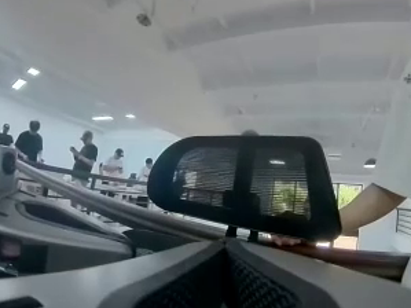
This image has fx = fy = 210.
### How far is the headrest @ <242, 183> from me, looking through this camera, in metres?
The camera is 0.391 m from the headrest @ <242, 183>.

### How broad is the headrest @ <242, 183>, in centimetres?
The headrest @ <242, 183>: about 18.2 cm.

